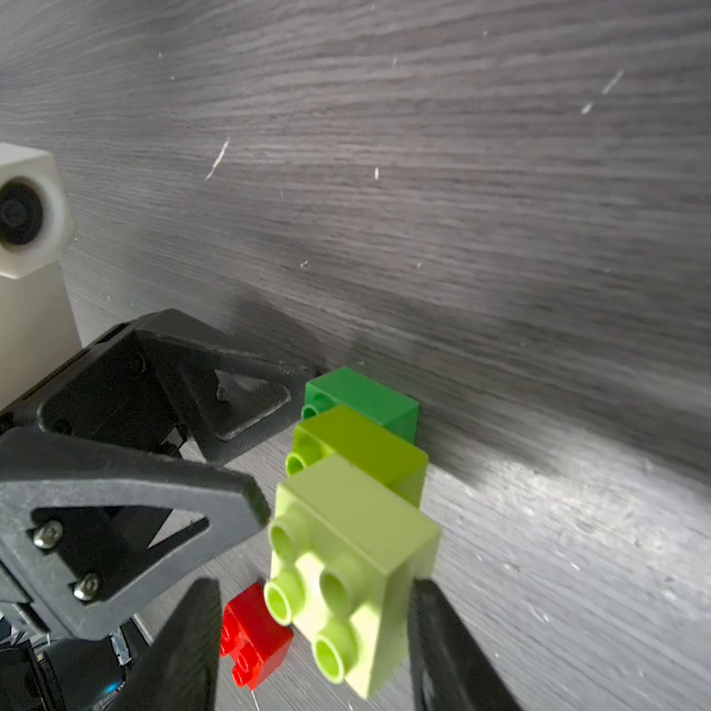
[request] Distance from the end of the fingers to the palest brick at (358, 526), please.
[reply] Approximately 15 millimetres
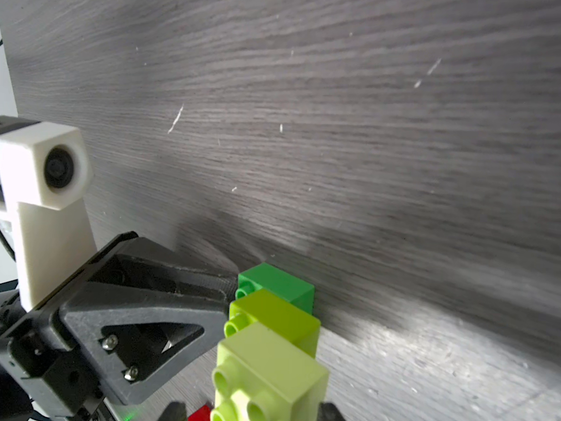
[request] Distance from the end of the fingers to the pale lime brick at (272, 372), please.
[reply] Approximately 12 millimetres
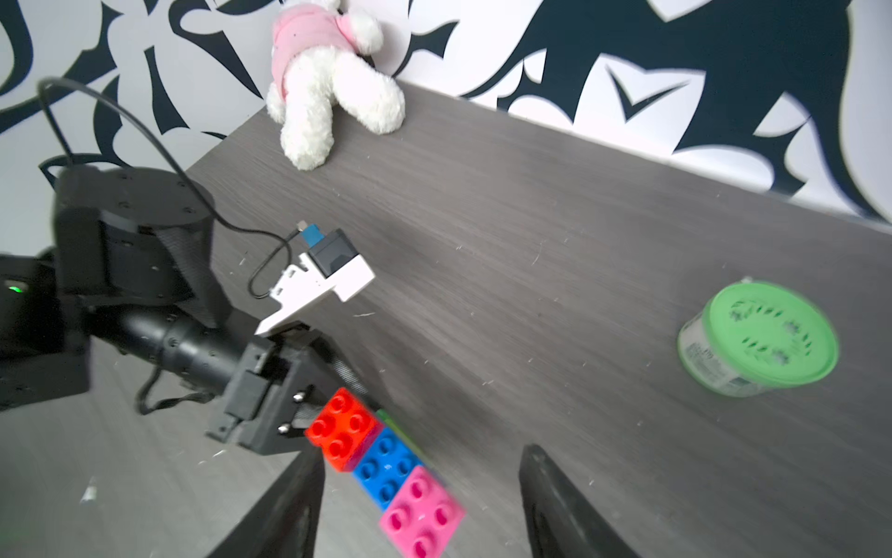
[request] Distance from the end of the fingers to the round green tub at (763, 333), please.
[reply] Approximately 252 millimetres
